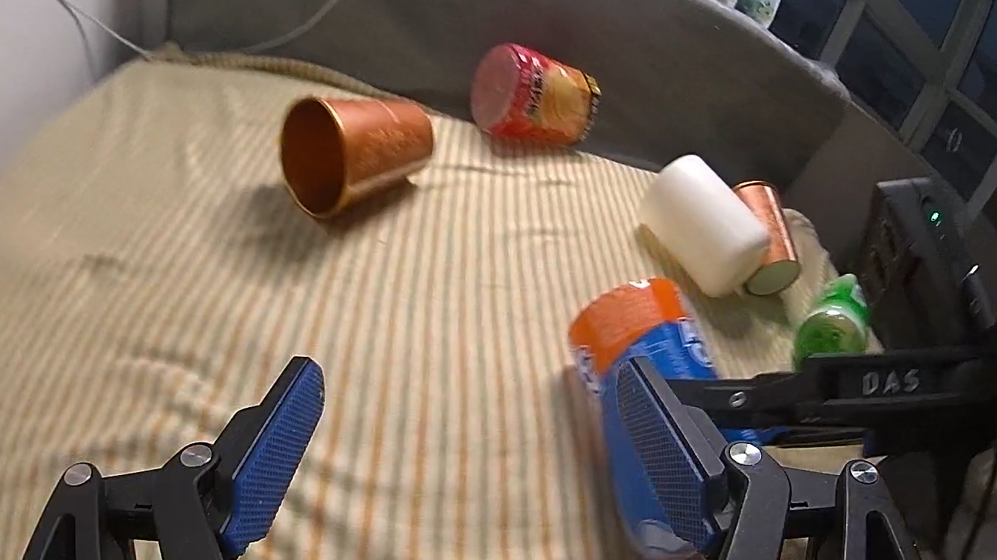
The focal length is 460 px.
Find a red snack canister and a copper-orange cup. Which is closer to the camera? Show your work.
Red snack canister: at (526, 94), depth ≈ 36.2 cm
Copper-orange cup: at (395, 144), depth ≈ 26.8 cm
Depths: 26.8 < 36.2
Closer: copper-orange cup
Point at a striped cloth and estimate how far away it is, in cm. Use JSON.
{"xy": [136, 281], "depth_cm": 19.3}
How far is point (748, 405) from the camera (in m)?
0.127
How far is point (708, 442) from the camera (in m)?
0.075
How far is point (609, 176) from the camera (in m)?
0.414
